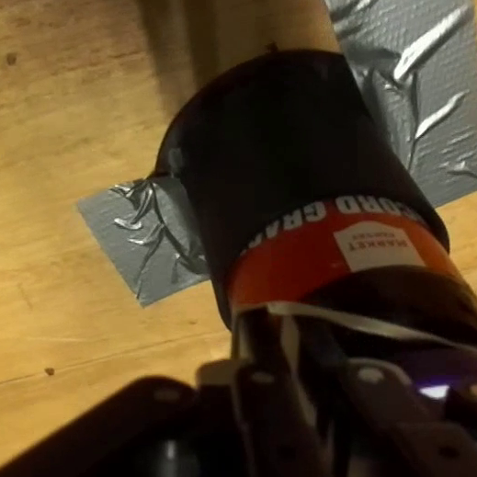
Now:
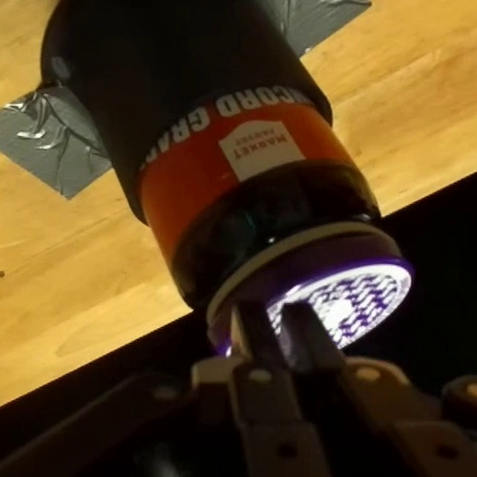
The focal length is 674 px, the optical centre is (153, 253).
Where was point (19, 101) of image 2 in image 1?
[127, 185]
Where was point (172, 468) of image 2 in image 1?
on the gripper
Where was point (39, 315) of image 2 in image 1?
hidden
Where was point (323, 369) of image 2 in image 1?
on the gripper
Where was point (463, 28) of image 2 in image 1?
out of view
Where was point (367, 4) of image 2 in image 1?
out of view
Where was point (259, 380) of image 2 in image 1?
on the gripper
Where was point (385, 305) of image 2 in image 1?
out of view
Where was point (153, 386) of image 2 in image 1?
on the gripper
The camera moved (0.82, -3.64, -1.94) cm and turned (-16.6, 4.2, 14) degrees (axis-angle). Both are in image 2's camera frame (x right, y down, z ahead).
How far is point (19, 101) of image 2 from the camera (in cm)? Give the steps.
In image 1: (127, 185)
Lens distortion: small
Without the rotation = (127, 185) rotated by (16.6, -4.2, -14) degrees = (31, -8)
Parallax in y = -8 - 101 = -109 px
Pixels from centre = -8 - 253 = -261 px
Depth = (focal length · move down - pixels from centre · move ahead) / parallax = (674 · (-3.64) - (-261) · (-1.94)) / (-109) = (-2453.36 - 506.34) / (-109) = -2959.7 / (-109) = 27.2 cm
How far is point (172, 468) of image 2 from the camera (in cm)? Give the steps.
In image 1: it moves with the camera, so can't triangulate
Depth ≈ 11.8 cm
